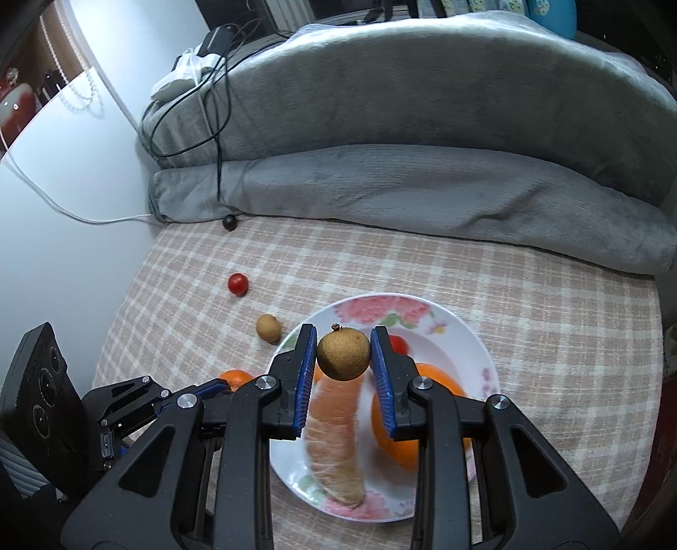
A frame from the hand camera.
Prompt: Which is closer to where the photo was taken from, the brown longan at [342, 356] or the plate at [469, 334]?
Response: The brown longan

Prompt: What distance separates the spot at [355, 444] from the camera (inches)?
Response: ~5.6 inches

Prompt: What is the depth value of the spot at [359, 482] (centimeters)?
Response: ~12.7 centimeters

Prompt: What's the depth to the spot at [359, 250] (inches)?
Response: ~10.9 inches

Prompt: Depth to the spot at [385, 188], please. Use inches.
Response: ~10.2 inches

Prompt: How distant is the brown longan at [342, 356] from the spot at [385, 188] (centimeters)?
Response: ~19.2 centimeters

